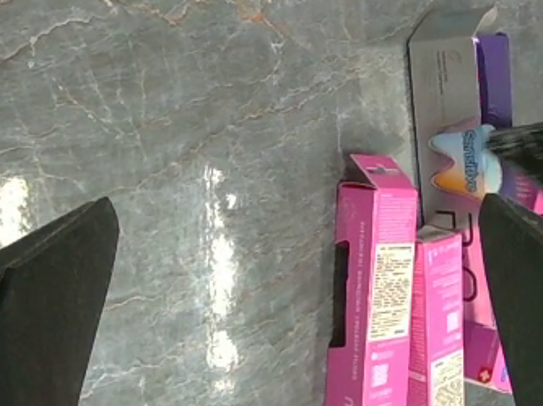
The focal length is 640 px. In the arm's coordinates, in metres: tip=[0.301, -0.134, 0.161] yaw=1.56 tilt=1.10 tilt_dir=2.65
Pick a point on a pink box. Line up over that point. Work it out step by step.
Pink box: pixel (368, 354)
Spot straight below the gripper: (53, 188)
Gap right in the image: about 0.162 m
Gap up in the image: about -0.097 m
Image right, in the arm's axes = (cos(yaw), sin(yaw)) = (cos(1.56), sin(1.56)) = (0.011, 1.000)
Image up, in the arm's axes = (-sin(yaw), cos(yaw)) = (-1.000, 0.011)
Move = gap right * image right + gap up * image up = 0.162 * (0.011, 1.000) + (-0.097) * (-1.000, 0.011) = (0.099, 0.161) m
New position = tip + move = (0.301, -0.134) + (0.099, 0.161) = (0.400, 0.027) m
Distance to move = sqrt(0.099^2 + 0.161^2) = 0.189 m
Lined up to begin with (within 0.02 m)? 0.189 >= 0.02, so no
